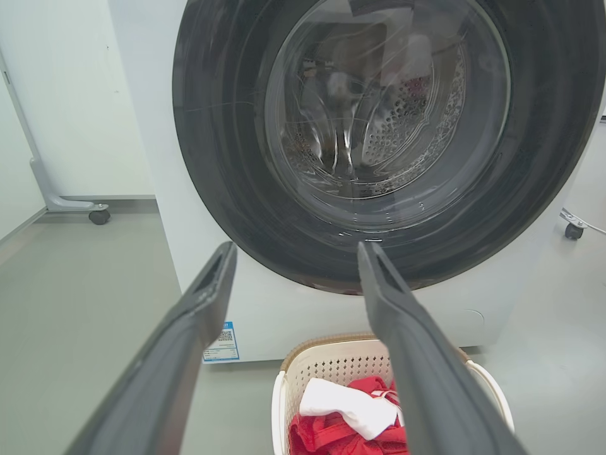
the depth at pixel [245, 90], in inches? ~13.6 inches
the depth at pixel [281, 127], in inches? ~15.6 inches
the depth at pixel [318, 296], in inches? ~20.5 inches
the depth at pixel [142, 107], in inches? ~14.4 inches
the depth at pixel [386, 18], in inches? ~13.3 inches
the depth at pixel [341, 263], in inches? ~18.1 inches
